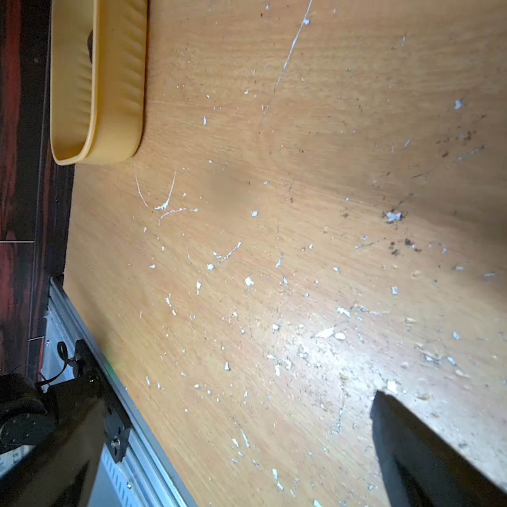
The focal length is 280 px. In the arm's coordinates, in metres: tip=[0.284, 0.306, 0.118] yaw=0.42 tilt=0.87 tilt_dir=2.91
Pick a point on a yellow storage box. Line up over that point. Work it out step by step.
Yellow storage box: pixel (98, 81)
Spot straight below the gripper: (358, 342)
Gap right in the image ≈ -0.231 m
Gap up in the image ≈ 0.216 m
Image right, in the arm's axes = (cos(yaw), sin(yaw)) = (cos(0.42), sin(0.42)) = (0.913, 0.408)
Image up, in the arm's axes = (-sin(yaw), cos(yaw)) = (-0.408, 0.913)
Move = gap right × image right + gap up × image up = -0.231 × (0.913, 0.408) + 0.216 × (-0.408, 0.913) = (-0.299, 0.103) m
Goal = tip + move = (0.284, 0.306) + (-0.299, 0.103) = (-0.015, 0.409) m
Length of the move = √((-0.299)² + 0.103²) = 0.316 m
Lined up already (within 0.02 m)? 0.316 ≥ 0.02, so no
